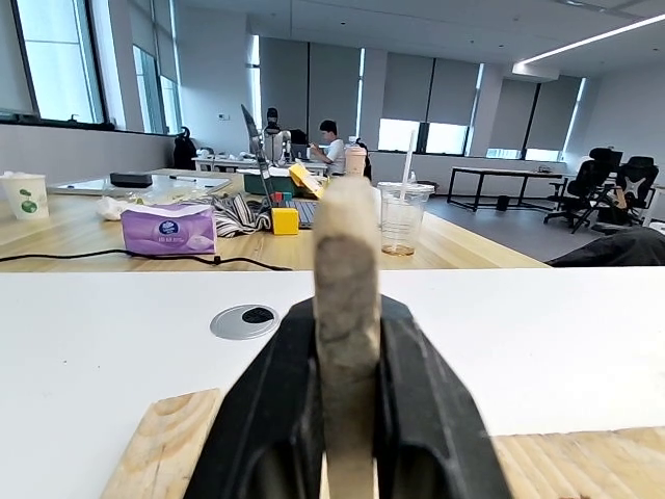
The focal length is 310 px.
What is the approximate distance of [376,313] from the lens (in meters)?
0.061

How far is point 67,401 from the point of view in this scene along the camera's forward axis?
0.163 meters

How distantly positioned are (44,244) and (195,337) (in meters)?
0.344

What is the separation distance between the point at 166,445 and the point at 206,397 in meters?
0.029

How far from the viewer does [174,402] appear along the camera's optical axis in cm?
15.2

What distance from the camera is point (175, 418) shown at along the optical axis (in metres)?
0.144

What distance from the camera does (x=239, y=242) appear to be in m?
0.474

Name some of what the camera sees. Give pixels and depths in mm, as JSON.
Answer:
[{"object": "wooden bar", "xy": [348, 270], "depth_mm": 57}]

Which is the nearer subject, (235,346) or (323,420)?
(323,420)

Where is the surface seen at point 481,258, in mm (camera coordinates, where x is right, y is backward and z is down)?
(219, -493, -22)

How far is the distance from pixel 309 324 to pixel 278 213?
0.490 m

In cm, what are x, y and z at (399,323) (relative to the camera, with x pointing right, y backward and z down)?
(1.3, -6.9, 1.1)

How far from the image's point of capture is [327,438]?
0.237 feet

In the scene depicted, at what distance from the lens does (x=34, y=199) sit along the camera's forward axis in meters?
0.533

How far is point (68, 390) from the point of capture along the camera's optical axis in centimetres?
17.1

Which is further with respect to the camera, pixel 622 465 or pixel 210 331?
pixel 210 331
